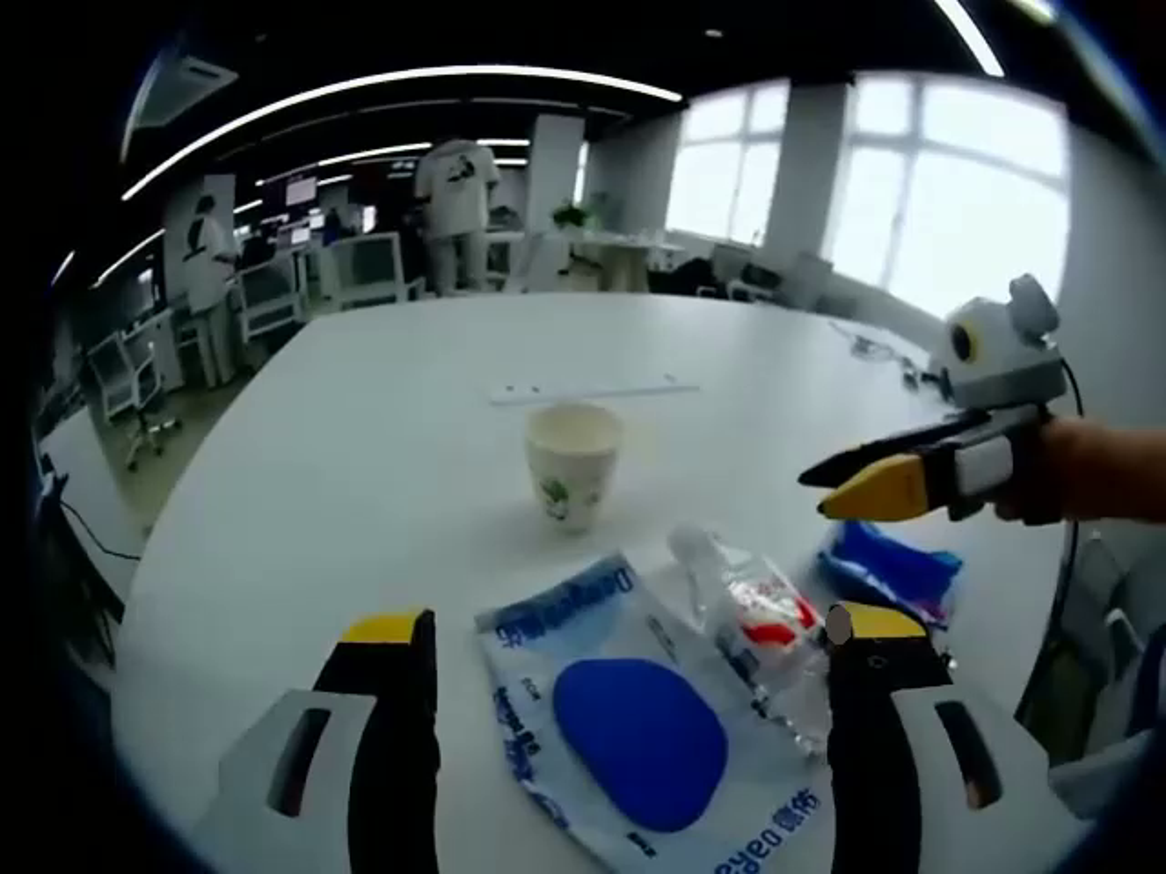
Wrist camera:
Question: If the true camera distance of the paper cup were mistakenly recorded as the distance of the thin white strip, would the recorded value for the thin white strip be too low or too high?
a) too high b) too low
Answer: b

Question: If the two objects were actually the same size, which would look bigger in the image, the thin white strip or the paper cup?
a) the paper cup b) the thin white strip
Answer: a

